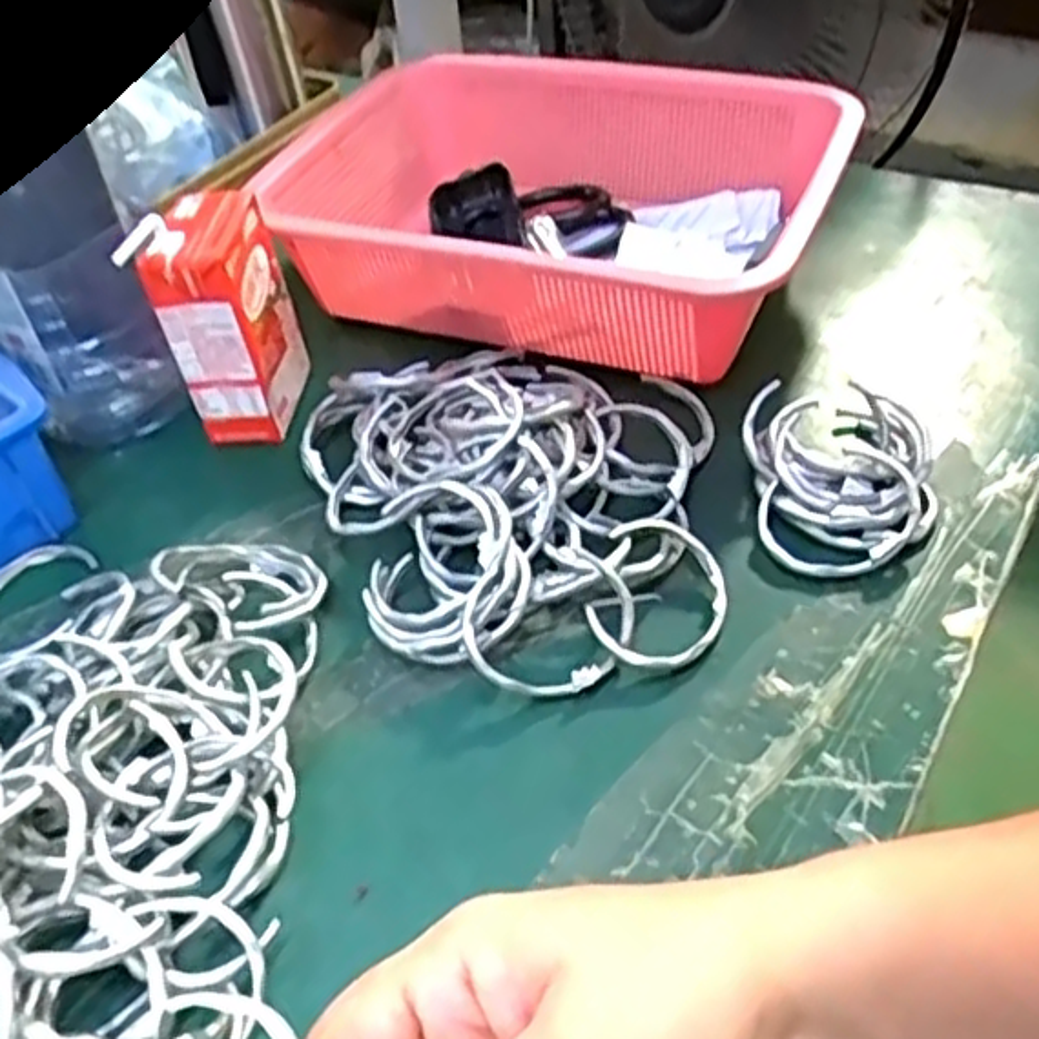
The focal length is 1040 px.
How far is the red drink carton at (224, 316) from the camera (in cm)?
52.0
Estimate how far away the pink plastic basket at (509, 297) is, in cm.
59.0
